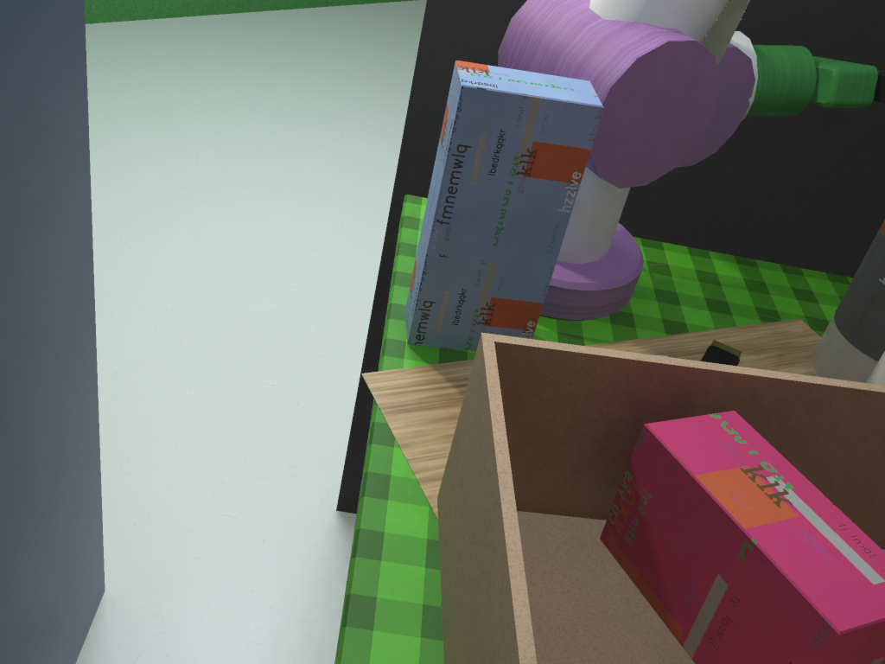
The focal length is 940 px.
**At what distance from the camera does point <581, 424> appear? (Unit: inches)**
Approx. 19.7 inches

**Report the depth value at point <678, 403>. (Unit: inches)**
Approx. 19.4 inches

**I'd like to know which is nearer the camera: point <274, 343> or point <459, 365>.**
Point <459, 365>

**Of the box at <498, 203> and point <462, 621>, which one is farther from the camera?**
The box at <498, 203>

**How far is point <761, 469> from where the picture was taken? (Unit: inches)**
Approx. 17.1 inches

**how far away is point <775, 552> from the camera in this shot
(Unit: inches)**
Approx. 15.2 inches

